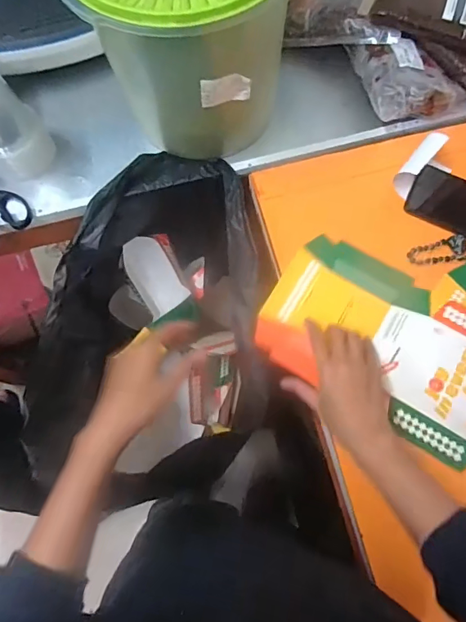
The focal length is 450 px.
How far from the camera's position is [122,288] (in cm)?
86.0

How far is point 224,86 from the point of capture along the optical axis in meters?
0.483

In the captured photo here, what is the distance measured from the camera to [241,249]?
0.574 m

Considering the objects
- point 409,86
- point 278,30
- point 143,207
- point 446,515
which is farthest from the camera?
point 143,207

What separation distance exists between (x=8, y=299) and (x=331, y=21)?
951 mm

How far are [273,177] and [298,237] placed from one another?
0.314ft

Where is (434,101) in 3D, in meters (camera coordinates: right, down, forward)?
(0.272, -0.283, 0.568)

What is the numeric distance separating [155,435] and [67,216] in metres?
0.369

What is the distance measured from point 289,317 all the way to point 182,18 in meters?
0.340

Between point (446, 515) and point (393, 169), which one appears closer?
point (446, 515)

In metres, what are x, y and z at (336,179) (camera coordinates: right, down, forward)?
(0.141, -0.179, 0.585)

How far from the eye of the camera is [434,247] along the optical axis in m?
0.559

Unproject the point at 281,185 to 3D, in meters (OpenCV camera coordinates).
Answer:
(0.066, -0.172, 0.594)

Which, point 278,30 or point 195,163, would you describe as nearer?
point 278,30

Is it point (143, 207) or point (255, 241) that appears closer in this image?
point (255, 241)

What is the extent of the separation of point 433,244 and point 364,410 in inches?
9.78

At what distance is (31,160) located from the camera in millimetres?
594

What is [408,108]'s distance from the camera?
56.9 centimetres

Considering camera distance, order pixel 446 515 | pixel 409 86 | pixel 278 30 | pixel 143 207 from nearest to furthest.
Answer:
pixel 446 515 < pixel 278 30 < pixel 409 86 < pixel 143 207

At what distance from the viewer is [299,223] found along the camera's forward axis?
576mm

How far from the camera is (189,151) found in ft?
1.988

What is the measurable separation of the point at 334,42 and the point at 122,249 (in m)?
0.451

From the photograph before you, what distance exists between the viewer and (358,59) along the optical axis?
0.604 metres
